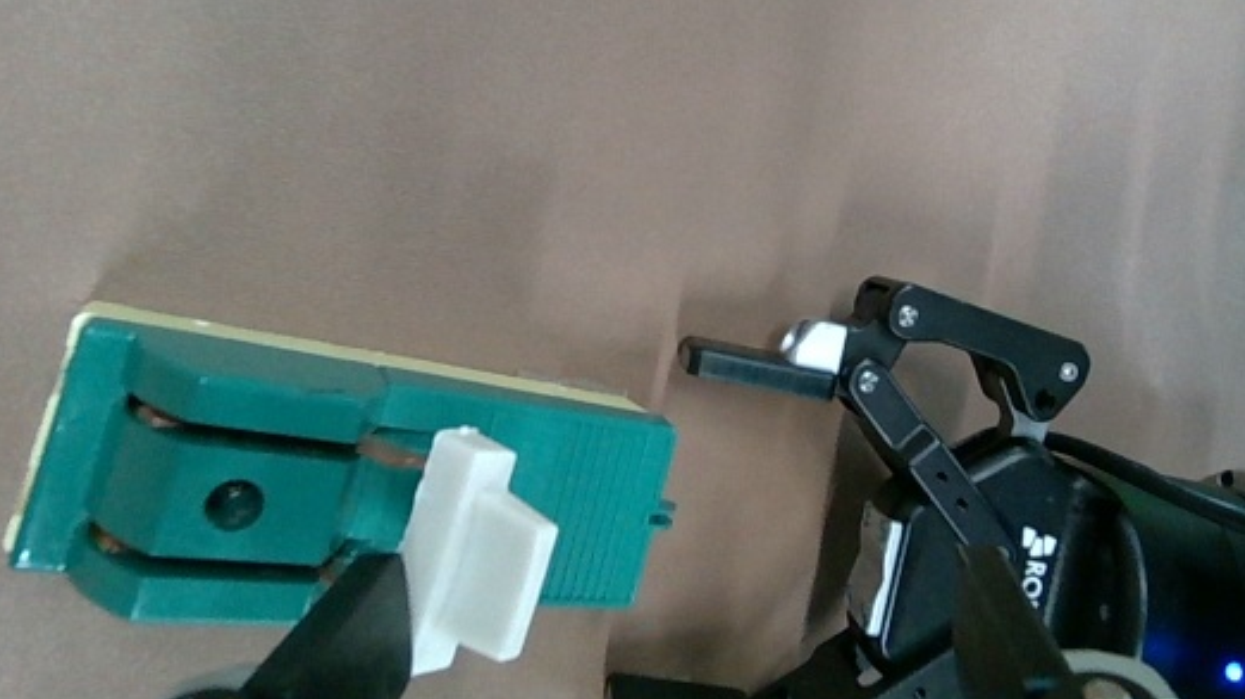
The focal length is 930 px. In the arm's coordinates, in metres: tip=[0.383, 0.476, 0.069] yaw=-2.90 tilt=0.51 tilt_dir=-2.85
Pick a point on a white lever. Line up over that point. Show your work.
White lever: pixel (480, 545)
Going straight down, the gripper lands at: (598, 487)
Offset right in the image ≈ -0.036 m
Offset up in the image ≈ 0.012 m, ignoring height (the point only appears below the landing spot because of the viewpoint)
Image right, in the arm's axes = (cos(yaw), sin(yaw)) = (cos(-2.90), sin(-2.90)) = (-0.971, -0.239)
Image up, in the arm's axes = (-sin(yaw), cos(yaw)) = (0.239, -0.971)
Move = offset right × image right + offset up × image up = -0.036 × (-0.971, -0.239) + 0.012 × (0.239, -0.971) = (0.038, -0.003) m
Target = tip + move = (0.383, 0.476) + (0.038, -0.003) = (0.421, 0.473) m
Distance to move = √(0.038² + (-0.003)²) = 0.038 m
Already lined up (within 0.02 m)? 0.038 ≥ 0.02, so no
